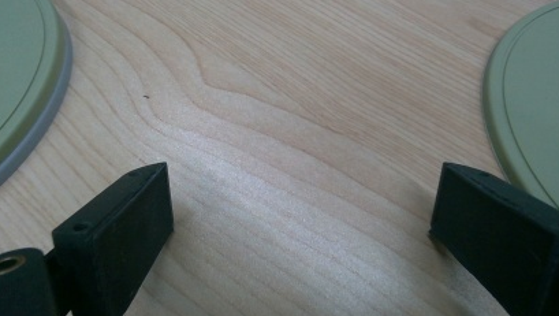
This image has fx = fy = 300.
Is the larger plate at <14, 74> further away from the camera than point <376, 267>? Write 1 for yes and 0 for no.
1
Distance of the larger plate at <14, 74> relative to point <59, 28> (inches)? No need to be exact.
1 inch
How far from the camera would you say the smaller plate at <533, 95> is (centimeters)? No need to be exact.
12 centimeters
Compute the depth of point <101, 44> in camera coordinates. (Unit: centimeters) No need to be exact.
14 centimeters
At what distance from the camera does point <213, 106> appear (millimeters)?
121 millimeters
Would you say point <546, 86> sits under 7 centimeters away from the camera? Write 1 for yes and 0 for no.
0
